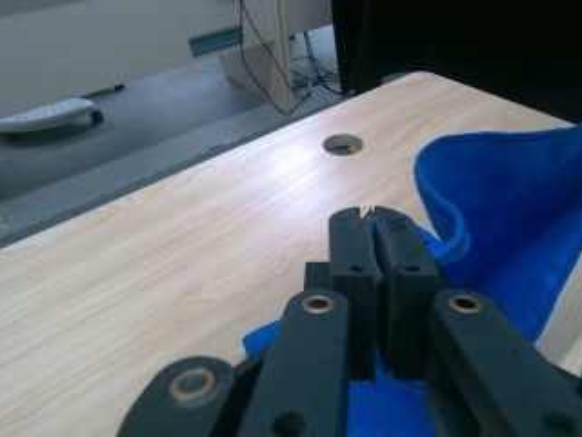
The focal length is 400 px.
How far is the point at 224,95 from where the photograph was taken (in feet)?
6.396

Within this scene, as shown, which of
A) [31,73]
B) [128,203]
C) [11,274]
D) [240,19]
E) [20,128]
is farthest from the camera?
[20,128]

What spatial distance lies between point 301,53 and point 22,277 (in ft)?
6.383

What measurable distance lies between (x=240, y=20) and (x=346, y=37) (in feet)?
1.312

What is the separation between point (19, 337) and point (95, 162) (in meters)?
1.410

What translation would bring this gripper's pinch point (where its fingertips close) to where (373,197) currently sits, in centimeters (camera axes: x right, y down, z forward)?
(6.6, -2.9, 29.1)

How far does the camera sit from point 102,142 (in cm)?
168.8

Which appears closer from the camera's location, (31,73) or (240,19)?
(31,73)

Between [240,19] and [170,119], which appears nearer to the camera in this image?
[240,19]

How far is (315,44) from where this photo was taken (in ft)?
6.851

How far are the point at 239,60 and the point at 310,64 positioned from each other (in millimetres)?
359

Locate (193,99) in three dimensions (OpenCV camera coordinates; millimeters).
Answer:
(-460, -570, 1935)

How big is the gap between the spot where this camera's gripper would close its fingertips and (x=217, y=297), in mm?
236

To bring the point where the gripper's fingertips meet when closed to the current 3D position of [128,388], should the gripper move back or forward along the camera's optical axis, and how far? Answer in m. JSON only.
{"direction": "forward", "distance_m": 0.166}

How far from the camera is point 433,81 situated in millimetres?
596

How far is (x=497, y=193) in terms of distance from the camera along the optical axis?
181 millimetres

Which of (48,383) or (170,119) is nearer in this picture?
(48,383)

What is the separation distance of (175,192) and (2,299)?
175 mm

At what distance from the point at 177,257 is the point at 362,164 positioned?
22.3 centimetres

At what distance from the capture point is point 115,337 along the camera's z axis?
1.016ft

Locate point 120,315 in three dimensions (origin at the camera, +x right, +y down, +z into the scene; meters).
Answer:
(-0.134, 0.077, 0.324)

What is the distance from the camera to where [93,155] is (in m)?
1.623

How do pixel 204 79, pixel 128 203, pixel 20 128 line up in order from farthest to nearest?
pixel 204 79 > pixel 20 128 > pixel 128 203

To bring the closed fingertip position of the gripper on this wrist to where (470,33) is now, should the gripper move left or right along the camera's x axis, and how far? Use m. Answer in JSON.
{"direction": "right", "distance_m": 0.587}

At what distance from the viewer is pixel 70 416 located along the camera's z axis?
26.9 cm

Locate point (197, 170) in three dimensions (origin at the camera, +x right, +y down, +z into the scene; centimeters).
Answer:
(-10.6, -5.5, 46.5)

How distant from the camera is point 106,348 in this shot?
0.303 meters
